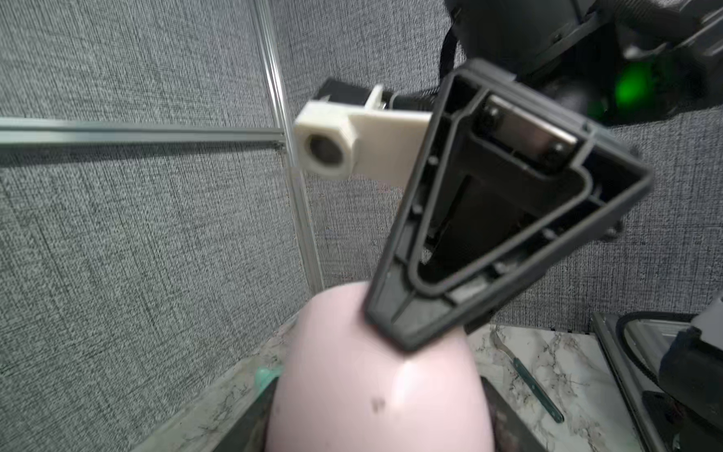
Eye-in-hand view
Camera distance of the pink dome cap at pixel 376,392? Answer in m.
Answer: It's about 0.060 m away.
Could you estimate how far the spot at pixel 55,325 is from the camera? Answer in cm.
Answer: That's 41.1 cm.
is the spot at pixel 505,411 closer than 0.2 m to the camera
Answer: yes
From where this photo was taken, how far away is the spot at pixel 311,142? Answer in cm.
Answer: Close to 14.1 cm.
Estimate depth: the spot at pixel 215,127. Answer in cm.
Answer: Looks like 59.0 cm.
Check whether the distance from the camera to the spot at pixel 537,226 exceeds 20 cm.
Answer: no
